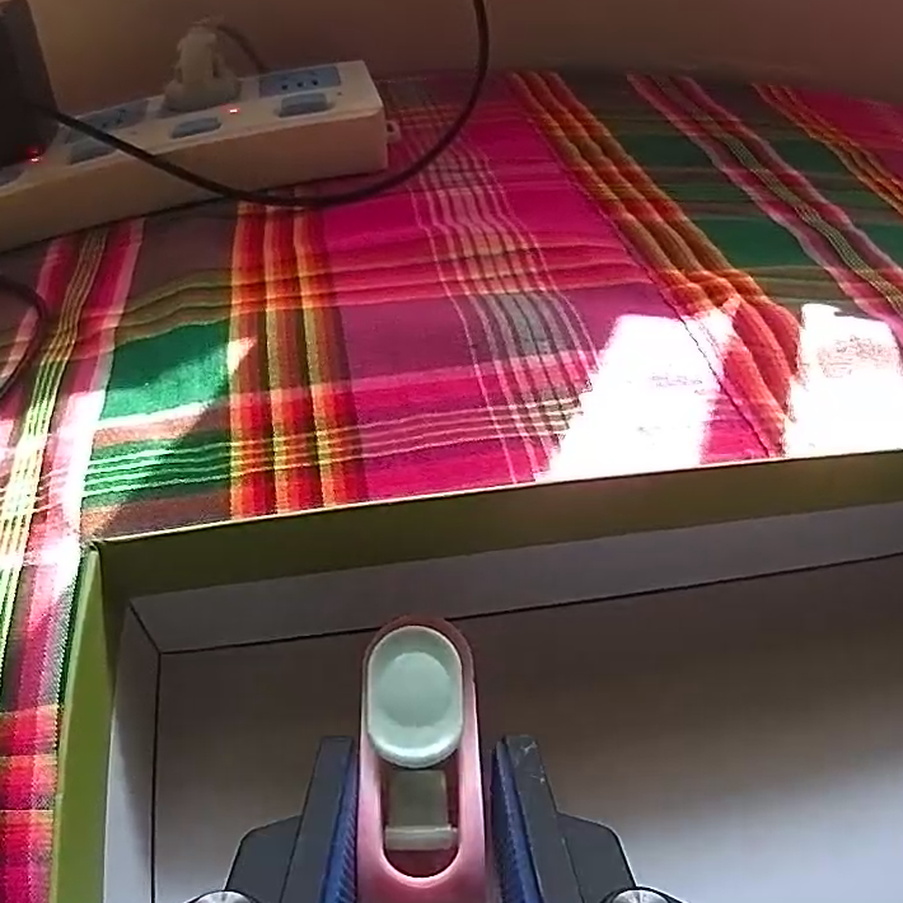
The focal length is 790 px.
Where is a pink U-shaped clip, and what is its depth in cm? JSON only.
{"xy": [420, 841], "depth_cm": 10.5}
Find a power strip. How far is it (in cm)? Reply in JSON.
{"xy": [293, 124], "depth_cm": 25.1}
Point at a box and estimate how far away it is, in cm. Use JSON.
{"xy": [773, 674], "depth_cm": 13.9}
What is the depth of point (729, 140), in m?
0.30
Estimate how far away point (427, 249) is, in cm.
23.3
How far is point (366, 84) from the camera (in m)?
0.27
